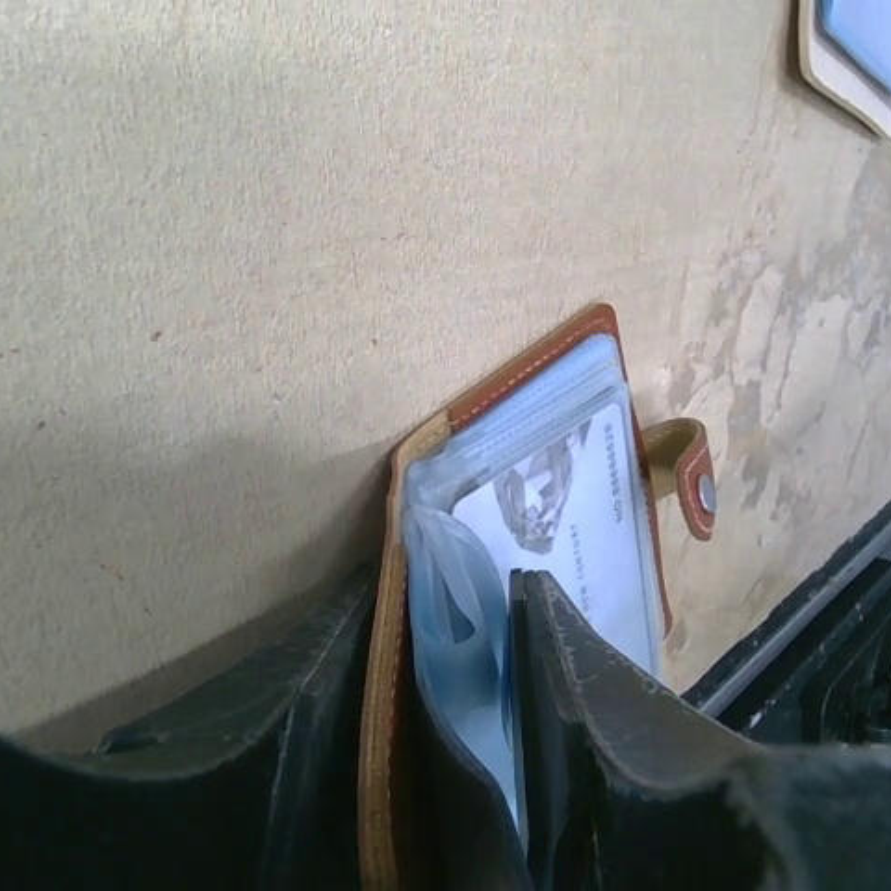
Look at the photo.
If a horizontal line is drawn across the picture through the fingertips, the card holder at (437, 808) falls below it.
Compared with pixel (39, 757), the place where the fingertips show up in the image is higher.
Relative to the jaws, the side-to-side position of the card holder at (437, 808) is 0.1 centimeters to the left.
